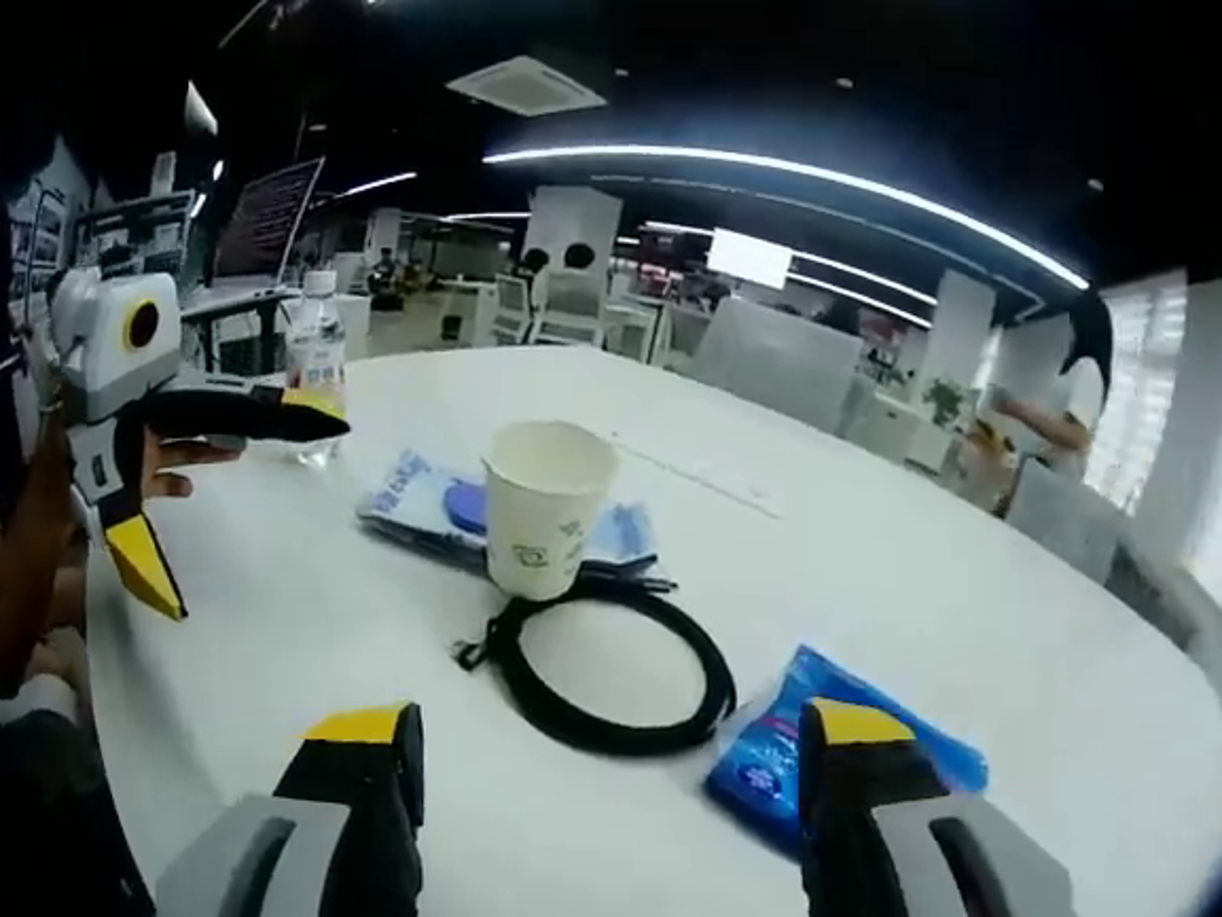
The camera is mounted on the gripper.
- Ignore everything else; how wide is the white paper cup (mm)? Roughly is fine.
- 56 mm.
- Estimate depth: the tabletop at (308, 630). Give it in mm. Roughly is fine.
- 206 mm.
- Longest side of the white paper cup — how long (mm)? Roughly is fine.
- 100 mm.
